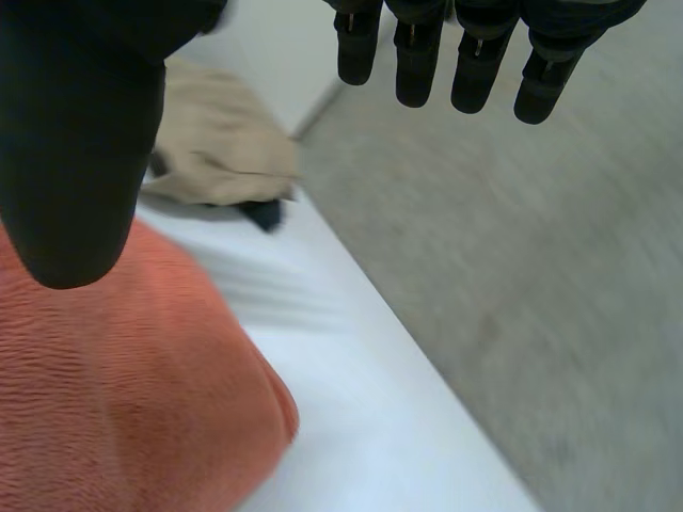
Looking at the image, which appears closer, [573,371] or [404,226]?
[573,371]

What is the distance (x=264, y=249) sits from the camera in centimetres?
53.7

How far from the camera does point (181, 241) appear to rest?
42.0 cm

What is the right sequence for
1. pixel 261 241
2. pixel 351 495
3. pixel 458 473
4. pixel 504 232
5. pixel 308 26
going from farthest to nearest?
1. pixel 308 26
2. pixel 504 232
3. pixel 261 241
4. pixel 458 473
5. pixel 351 495

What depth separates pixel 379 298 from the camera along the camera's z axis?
0.744 metres

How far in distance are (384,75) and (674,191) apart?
1.807 feet

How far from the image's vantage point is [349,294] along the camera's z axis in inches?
25.25

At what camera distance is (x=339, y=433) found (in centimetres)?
36.6

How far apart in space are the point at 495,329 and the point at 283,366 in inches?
15.13

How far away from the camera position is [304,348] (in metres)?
0.434

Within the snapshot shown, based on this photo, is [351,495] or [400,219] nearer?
[351,495]

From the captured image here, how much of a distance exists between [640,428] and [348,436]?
1.296 ft

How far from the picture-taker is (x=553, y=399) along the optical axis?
57.4 centimetres

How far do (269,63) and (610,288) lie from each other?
71.8 centimetres

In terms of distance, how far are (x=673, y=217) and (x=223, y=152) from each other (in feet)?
1.908

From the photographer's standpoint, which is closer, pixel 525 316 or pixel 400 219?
pixel 525 316

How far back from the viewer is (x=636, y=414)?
519 millimetres

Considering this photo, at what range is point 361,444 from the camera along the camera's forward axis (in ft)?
1.235

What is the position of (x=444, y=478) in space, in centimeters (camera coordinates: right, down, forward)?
(11.1, 23.5, 43.4)

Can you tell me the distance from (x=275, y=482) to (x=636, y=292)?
0.518m

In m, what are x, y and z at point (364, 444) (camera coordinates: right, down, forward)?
(0.024, 0.174, 0.380)

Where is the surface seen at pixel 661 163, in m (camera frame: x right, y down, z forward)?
(0.434, -0.119, 0.559)

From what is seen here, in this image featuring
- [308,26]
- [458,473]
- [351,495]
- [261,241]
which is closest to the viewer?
[351,495]
